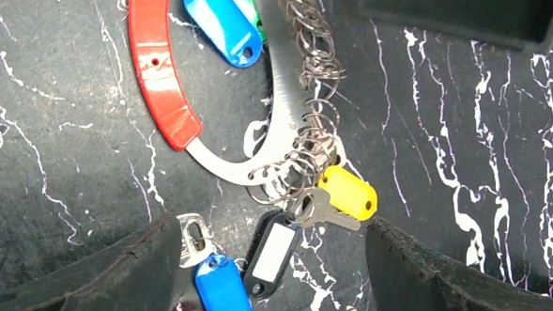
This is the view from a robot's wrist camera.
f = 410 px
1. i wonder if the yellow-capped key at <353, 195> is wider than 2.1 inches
no
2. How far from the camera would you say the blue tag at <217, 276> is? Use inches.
7.9 inches
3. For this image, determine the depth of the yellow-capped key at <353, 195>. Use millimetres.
241 millimetres
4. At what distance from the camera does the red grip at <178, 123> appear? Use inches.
7.5 inches
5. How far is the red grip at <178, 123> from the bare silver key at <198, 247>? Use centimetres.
6.1 centimetres
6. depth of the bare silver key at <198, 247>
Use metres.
0.199 metres
